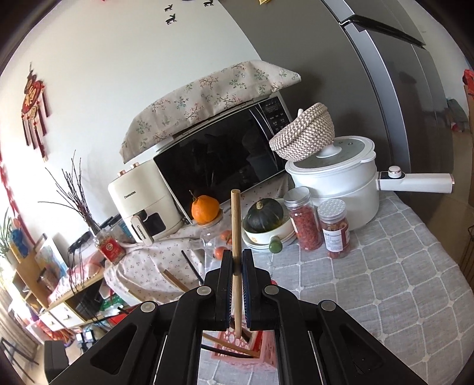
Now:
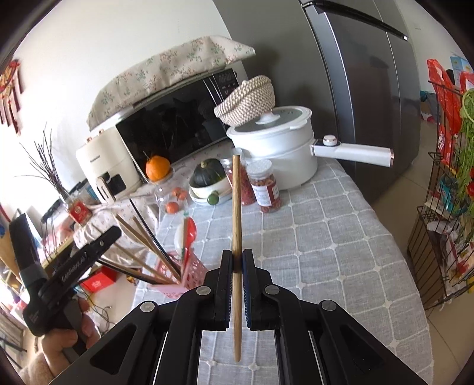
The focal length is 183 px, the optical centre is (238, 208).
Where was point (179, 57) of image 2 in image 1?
[222, 84]
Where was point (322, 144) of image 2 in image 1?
[387, 176]
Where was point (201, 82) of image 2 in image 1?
[247, 111]
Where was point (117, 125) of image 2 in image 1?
[155, 158]
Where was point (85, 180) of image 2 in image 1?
[118, 215]
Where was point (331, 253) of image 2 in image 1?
[409, 296]
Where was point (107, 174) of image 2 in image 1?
[143, 212]
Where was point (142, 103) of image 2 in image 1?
[183, 134]
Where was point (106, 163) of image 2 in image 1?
[143, 200]
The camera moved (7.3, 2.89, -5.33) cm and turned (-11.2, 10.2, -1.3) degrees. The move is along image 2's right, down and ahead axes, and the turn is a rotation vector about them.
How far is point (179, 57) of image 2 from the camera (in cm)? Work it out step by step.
Same point in image 1: (222, 84)
Lens distortion: too large to triangulate
Estimated depth: about 40.3 cm
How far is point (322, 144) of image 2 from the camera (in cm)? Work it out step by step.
Same point in image 1: (387, 176)
Lens distortion: too large to triangulate
Estimated depth: about 38.7 cm
